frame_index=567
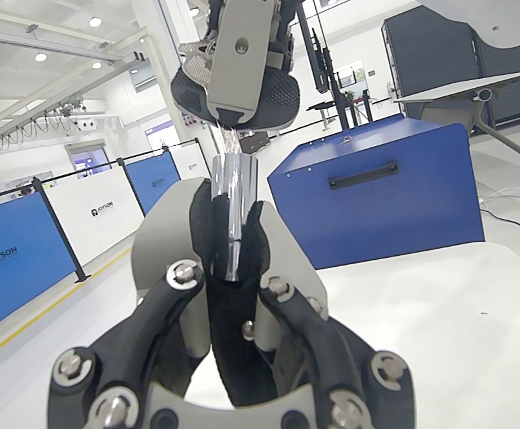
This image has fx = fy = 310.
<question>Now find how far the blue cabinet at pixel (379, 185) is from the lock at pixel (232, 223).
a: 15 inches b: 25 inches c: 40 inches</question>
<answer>b</answer>
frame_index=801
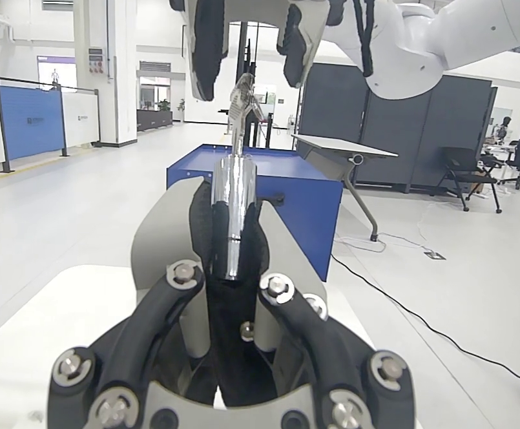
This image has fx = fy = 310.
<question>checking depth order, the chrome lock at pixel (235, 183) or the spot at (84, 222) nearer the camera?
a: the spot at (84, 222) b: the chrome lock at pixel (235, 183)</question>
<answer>b</answer>
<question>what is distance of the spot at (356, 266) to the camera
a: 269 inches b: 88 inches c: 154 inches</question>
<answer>b</answer>
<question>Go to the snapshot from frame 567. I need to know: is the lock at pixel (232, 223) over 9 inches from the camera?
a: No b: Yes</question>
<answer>a</answer>
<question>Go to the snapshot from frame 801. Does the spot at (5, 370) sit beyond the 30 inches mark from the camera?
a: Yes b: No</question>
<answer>b</answer>
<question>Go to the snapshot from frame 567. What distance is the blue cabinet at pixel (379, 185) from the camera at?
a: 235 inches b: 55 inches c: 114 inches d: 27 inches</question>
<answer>d</answer>
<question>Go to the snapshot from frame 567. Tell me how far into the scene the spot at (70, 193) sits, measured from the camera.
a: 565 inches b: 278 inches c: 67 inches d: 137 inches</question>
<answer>d</answer>
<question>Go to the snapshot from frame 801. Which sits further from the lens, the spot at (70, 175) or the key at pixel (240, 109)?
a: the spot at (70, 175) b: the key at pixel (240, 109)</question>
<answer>a</answer>
